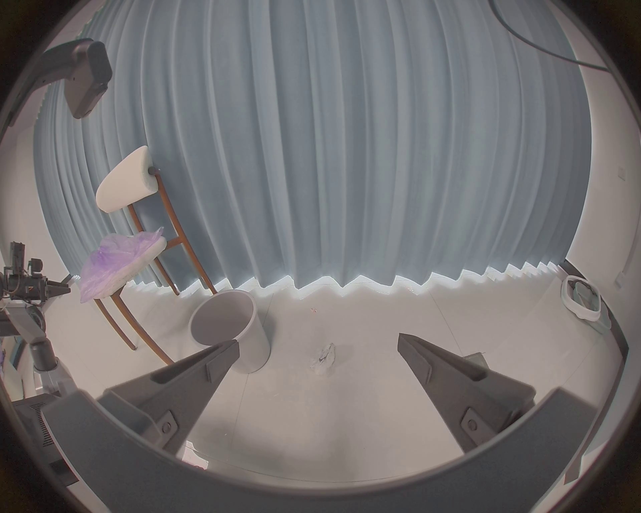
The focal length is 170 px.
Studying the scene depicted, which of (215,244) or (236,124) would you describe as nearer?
(236,124)

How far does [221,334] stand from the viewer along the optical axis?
56.8 centimetres

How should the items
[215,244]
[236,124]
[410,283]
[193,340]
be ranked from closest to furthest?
[193,340], [236,124], [215,244], [410,283]

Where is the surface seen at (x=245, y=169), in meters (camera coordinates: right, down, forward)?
(-0.280, -0.331, 0.573)

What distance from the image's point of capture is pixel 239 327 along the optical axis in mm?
608

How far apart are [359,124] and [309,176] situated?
258 millimetres

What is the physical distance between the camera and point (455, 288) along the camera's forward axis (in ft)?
2.59

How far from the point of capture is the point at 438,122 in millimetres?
430

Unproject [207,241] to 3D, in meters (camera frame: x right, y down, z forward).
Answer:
(-0.604, -0.086, 0.820)

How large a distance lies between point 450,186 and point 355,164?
1.284ft

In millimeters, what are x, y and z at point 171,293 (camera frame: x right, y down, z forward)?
(-1018, 239, 932)

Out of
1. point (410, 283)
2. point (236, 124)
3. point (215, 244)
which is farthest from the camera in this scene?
point (410, 283)

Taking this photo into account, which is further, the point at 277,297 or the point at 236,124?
the point at 277,297

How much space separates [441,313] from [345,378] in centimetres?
51.9

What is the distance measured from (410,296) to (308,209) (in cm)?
63.1

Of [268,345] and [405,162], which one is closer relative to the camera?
[405,162]

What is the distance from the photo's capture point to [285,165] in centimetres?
52.8

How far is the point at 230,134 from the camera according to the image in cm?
47.9

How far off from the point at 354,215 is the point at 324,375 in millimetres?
606

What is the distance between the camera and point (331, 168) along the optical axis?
59.7cm

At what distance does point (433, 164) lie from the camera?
1.737 feet

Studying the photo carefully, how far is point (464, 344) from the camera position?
0.52m

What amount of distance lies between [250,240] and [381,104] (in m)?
0.72
